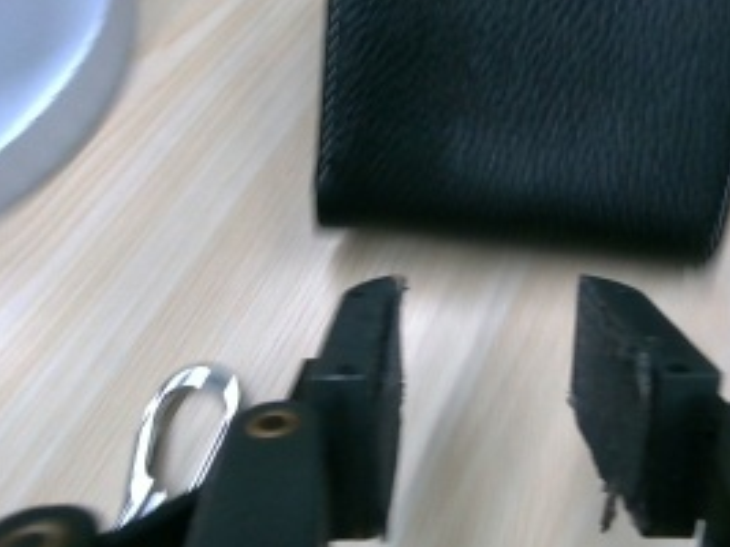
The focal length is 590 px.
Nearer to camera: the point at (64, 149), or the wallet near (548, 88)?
the wallet near (548, 88)
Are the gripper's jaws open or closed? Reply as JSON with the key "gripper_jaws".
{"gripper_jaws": "open"}
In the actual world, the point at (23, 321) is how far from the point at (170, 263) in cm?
around 3.9 centimetres
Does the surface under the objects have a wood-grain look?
Yes, it has a light wood-grain look.
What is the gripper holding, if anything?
Nothing
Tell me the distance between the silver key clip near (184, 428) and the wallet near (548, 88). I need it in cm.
around 11.8 centimetres
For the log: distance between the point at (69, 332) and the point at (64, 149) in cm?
around 5.5 centimetres
